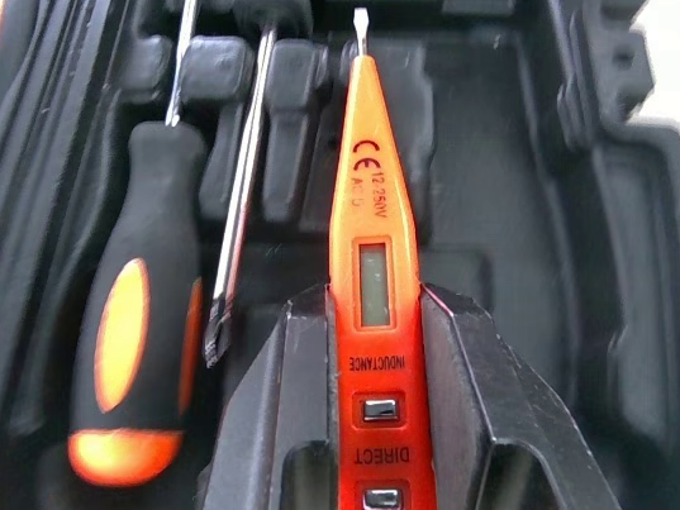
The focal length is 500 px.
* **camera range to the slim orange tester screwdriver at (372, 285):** 3.7 inches
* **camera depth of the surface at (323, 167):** 5.1 inches
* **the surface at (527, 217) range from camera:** 5.1 inches
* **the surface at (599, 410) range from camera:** 4.0 inches
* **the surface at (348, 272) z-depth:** 3.8 inches
